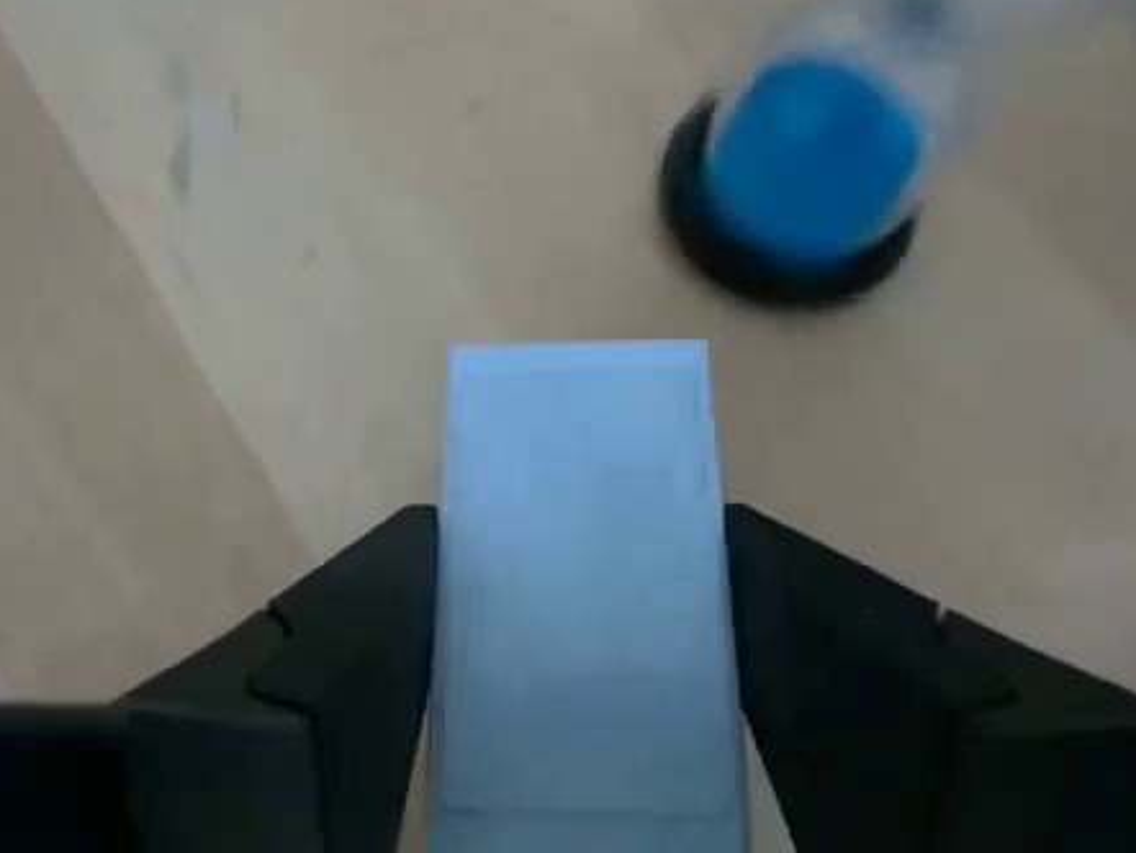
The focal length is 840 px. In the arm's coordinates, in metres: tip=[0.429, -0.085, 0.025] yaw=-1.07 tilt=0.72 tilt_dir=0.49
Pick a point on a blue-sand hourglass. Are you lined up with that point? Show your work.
Blue-sand hourglass: at (792, 165)
Going straight down, the gripper lands at: (574, 536)
Gap right in the picture: about 0.036 m
Gap up in the picture: about 0.057 m
Picture right, in the arm's axes = (cos(yaw), sin(yaw)) = (cos(-1.07), sin(-1.07)) = (0.480, -0.877)
Picture up, in the arm's axes = (-sin(yaw), cos(yaw)) = (0.877, 0.480)
Move = gap right * picture right + gap up * picture up = 0.036 * (0.480, -0.877) + 0.057 * (0.877, 0.480) = (0.067, -0.004) m
Goal = tip + move = (0.429, -0.085) + (0.067, -0.004) = (0.496, -0.089) m
Distance to move = sqrt(0.067^2 + (-0.004)^2) = 0.067 m
Lined up (within 0.02 m)? 0.067 >= 0.02, so no
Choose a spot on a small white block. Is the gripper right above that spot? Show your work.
Small white block: at (582, 569)
Going straight down, the gripper lands at: (574, 536)
Gap right in the picture: about 0.000 m
Gap up in the picture: about -0.007 m
Picture right, in the arm's axes = (cos(yaw), sin(yaw)) = (cos(-1.07), sin(-1.07)) = (0.480, -0.877)
Picture up, in the arm's axes = (-sin(yaw), cos(yaw)) = (0.877, 0.480)
Move = gap right * picture right + gap up * picture up = 0.000 * (0.480, -0.877) + (-0.007) * (0.877, 0.480) = (-0.006, -0.003) m
Goal = tip + move = (0.429, -0.085) + (-0.006, -0.003) = (0.423, -0.088) m
Distance to move = sqrt((-0.006)^2 + (-0.003)^2) = 0.007 m
Lined up (within 0.02 m)? 0.007 < 0.02, so yes
